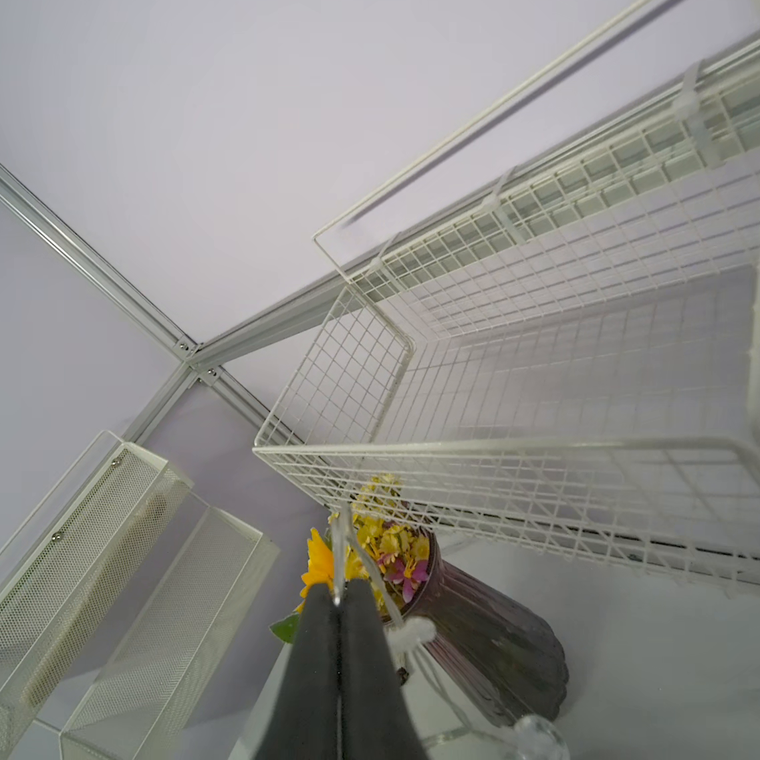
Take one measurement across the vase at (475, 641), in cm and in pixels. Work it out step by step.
Physical size ~ 9.1 cm
Endpoints: (444, 670), (520, 603)
Size in the image = sqrt((520 - 444)**2 + (670 - 603)**2) = 101 px
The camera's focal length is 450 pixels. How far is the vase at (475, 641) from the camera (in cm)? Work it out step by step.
Depth = focal length * physical size / size in the image = 450 * 9.1 / 101 = 40.5 cm
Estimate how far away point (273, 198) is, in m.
0.386
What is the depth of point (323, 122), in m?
0.302
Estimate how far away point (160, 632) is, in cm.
65.3
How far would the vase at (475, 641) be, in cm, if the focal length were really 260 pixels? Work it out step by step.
Depth = focal length * physical size / size in the image = 260 * 9.1 / 101 = 23.4 cm
